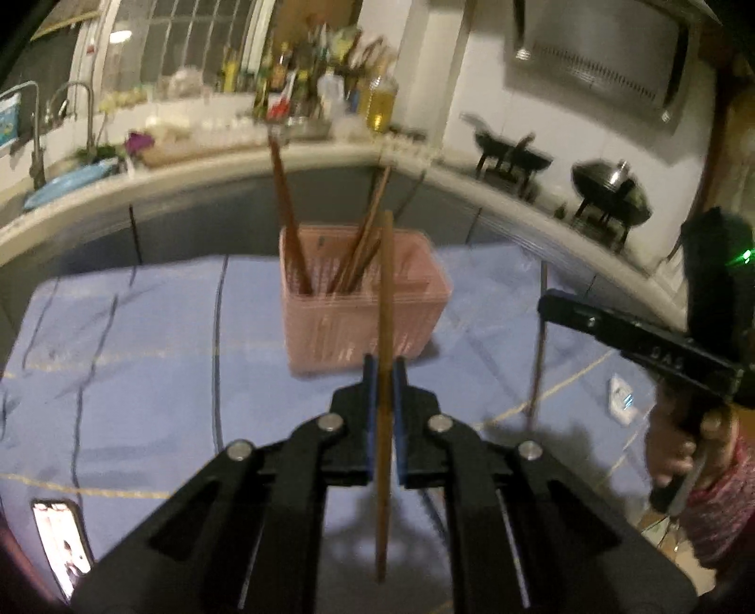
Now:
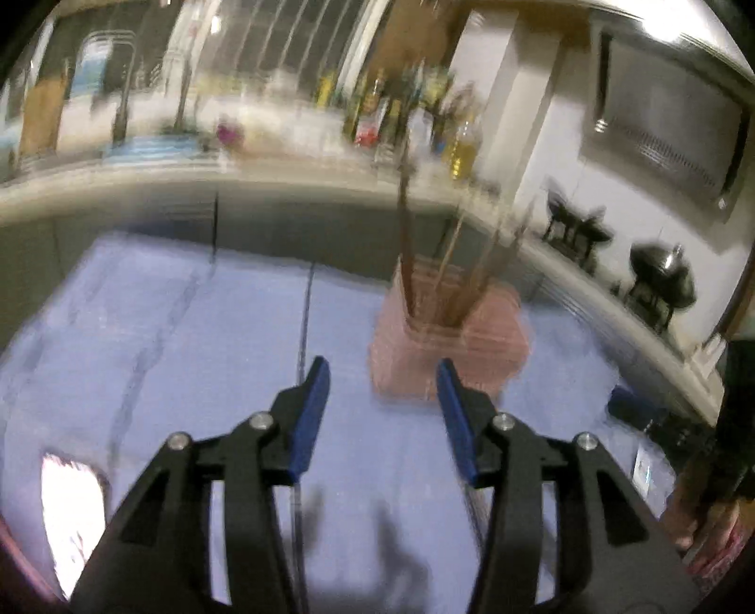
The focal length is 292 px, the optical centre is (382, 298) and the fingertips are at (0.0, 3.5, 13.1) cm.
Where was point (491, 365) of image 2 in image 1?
[415, 315]
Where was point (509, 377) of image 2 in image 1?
[439, 322]
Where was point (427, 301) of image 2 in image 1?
[328, 269]
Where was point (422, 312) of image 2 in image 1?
[322, 282]
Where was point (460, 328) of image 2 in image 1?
[362, 292]
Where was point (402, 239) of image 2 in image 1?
[284, 212]
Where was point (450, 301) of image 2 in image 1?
[349, 265]
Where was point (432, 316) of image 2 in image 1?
[333, 283]
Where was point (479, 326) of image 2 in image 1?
[391, 279]
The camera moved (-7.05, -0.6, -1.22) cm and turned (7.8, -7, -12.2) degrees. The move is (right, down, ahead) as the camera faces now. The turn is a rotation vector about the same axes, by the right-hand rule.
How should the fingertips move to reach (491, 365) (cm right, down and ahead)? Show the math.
In image 1: (415, 315)
Lens distortion: too large to triangulate
Depth by eye ~ 28.3 cm
Right of the camera ~ 11.4 cm
Down from the camera ~ 7.0 cm
From the fingertips = (right, down, depth) - fingertips = (11.4, 7.0, 28.3) - (0.0, 3.5, 13.1) = (11.4, 3.5, 15.2) cm
Between the fingers? no
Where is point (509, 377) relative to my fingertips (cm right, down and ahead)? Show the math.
In image 1: (439, 322)
Lens distortion: too large to triangulate
Depth by eye ~ 30.6 cm
Right of the camera ~ 14.7 cm
Down from the camera ~ 9.1 cm
From the fingertips = (right, down, depth) - fingertips = (14.7, 9.1, 30.6) - (0.0, 3.5, 13.1) = (14.7, 5.6, 17.5) cm
Between the fingers? no
